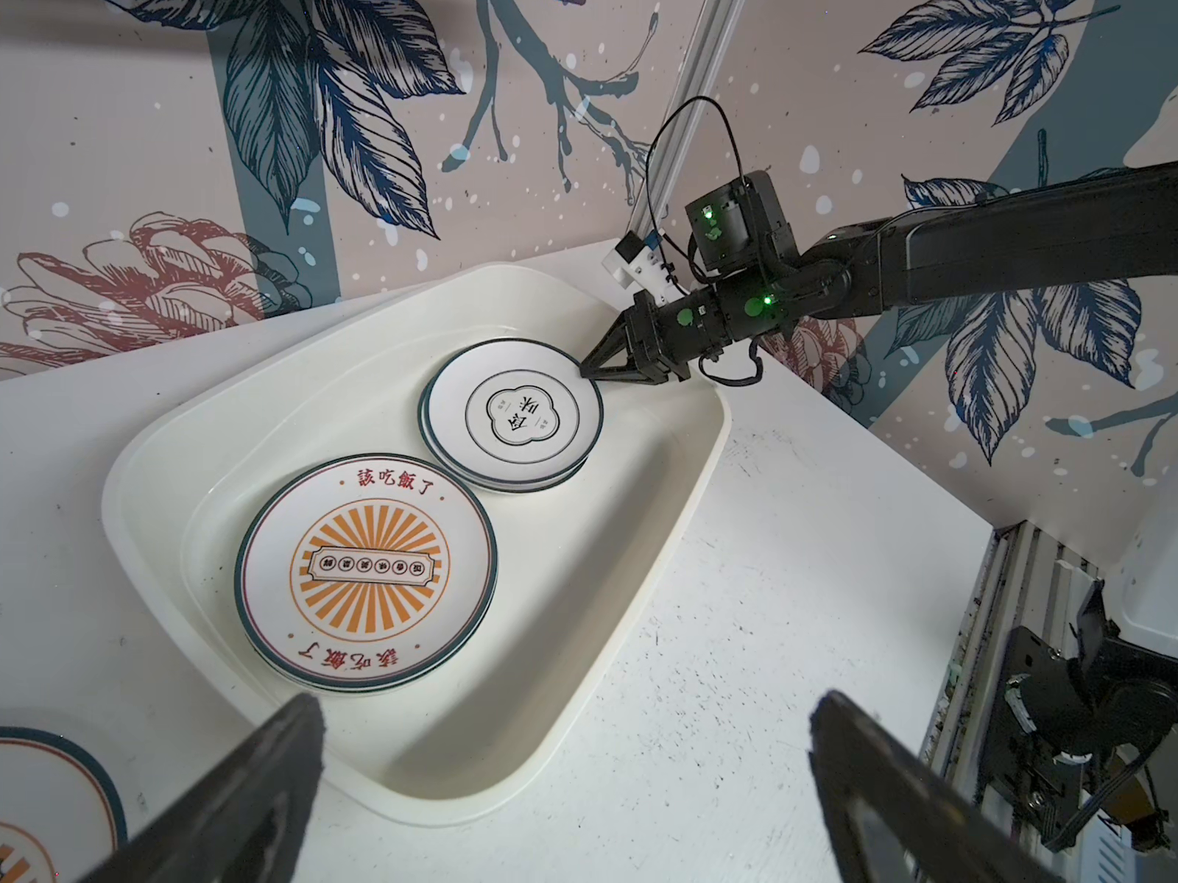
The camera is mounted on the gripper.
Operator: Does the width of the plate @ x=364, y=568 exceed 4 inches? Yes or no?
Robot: Yes.
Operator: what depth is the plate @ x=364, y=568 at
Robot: 14.7 inches from the camera.
